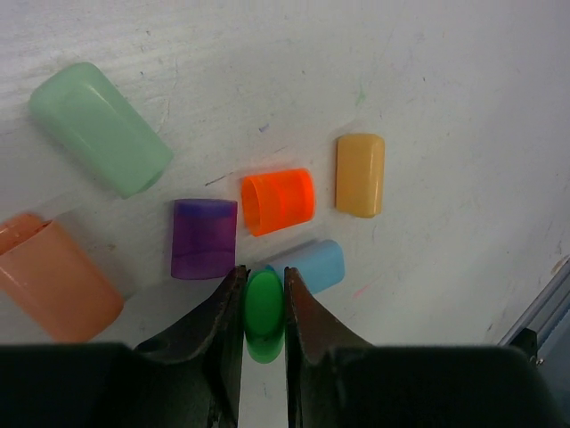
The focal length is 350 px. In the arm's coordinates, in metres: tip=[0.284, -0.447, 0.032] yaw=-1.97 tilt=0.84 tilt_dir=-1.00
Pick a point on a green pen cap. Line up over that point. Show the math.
Green pen cap: pixel (264, 307)
Where the gripper would land: (250, 261)
Offset right in the picture ≈ -0.012 m (as if seen from straight overhead; perspective puts the point's pixel right of the landing spot)
Offset up in the picture ≈ -0.004 m
Picture right, in the arm's axes = (cos(yaw), sin(yaw)) = (cos(-1.97), sin(-1.97)) = (-0.389, -0.921)
Picture up, in the arm's axes = (-sin(yaw), cos(yaw)) = (0.921, -0.389)
Move = offset right * picture right + offset up * picture up = -0.012 * (-0.389, -0.921) + (-0.004) * (0.921, -0.389) = (0.001, 0.013) m
New position = tip + move = (0.284, -0.447) + (0.001, 0.013) = (0.285, -0.434) m
Distance to move = sqrt(0.001^2 + 0.013^2) = 0.013 m
Already lined up (within 0.02 m)? 0.013 < 0.02, so yes
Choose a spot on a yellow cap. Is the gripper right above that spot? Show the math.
Yellow cap: pixel (361, 175)
Where the gripper would land: (250, 261)
Offset right in the picture ≈ 0.055 m
Offset up in the picture ≈ 0.040 m
Picture right, in the arm's axes = (cos(yaw), sin(yaw)) = (cos(-1.97), sin(-1.97)) = (-0.389, -0.921)
Picture up, in the arm's axes = (-sin(yaw), cos(yaw)) = (0.921, -0.389)
Move = offset right * picture right + offset up * picture up = 0.055 * (-0.389, -0.921) + 0.040 * (0.921, -0.389) = (0.015, -0.066) m
New position = tip + move = (0.284, -0.447) + (0.015, -0.066) = (0.299, -0.513) m
Distance to move = sqrt(0.015^2 + (-0.066)^2) = 0.068 m
Lined up (within 0.02 m)? 0.068 >= 0.02, so no
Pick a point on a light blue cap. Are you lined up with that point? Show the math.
Light blue cap: pixel (313, 265)
Where the gripper would land: (250, 261)
Offset right in the picture ≈ 0.027 m
Offset up in the picture ≈ -0.002 m
Picture right, in the arm's axes = (cos(yaw), sin(yaw)) = (cos(-1.97), sin(-1.97)) = (-0.389, -0.921)
Picture up, in the arm's axes = (-sin(yaw), cos(yaw)) = (0.921, -0.389)
Move = offset right * picture right + offset up * picture up = 0.027 * (-0.389, -0.921) + (-0.002) * (0.921, -0.389) = (-0.012, -0.024) m
New position = tip + move = (0.284, -0.447) + (-0.012, -0.024) = (0.272, -0.471) m
Distance to move = sqrt((-0.012)^2 + (-0.024)^2) = 0.027 m
Lined up (within 0.02 m)? 0.027 >= 0.02, so no
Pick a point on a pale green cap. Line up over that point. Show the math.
Pale green cap: pixel (100, 128)
Where the gripper would land: (250, 261)
Offset right in the picture ≈ -0.060 m
Offset up in the picture ≈ 0.058 m
Picture right, in the arm's axes = (cos(yaw), sin(yaw)) = (cos(-1.97), sin(-1.97)) = (-0.389, -0.921)
Picture up, in the arm's axes = (-sin(yaw), cos(yaw)) = (0.921, -0.389)
Move = offset right * picture right + offset up * picture up = -0.060 * (-0.389, -0.921) + 0.058 * (0.921, -0.389) = (0.077, 0.033) m
New position = tip + move = (0.284, -0.447) + (0.077, 0.033) = (0.361, -0.414) m
Distance to move = sqrt(0.077^2 + 0.033^2) = 0.084 m
Already lined up (within 0.02 m)? 0.084 >= 0.02, so no
